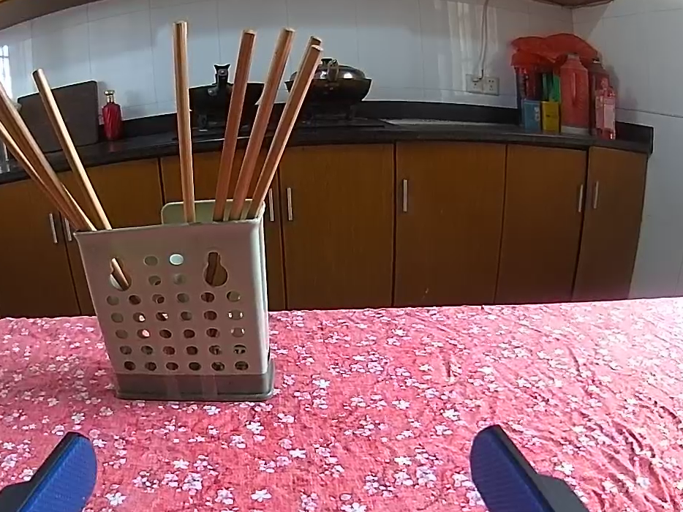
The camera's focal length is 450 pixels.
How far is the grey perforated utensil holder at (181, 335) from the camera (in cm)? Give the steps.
Physical size: about 15.5 cm
Opposite edges: (167, 204), (181, 399)
Apparent size = sqrt((181 - 167)^2 + (399 - 204)^2) = 196 px
Depth = focal length * physical size / apparent size = 450 * 15.5 / 196 = 35.6 cm
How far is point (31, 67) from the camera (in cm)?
167.1
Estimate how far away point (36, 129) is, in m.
1.716
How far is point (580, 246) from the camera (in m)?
1.515
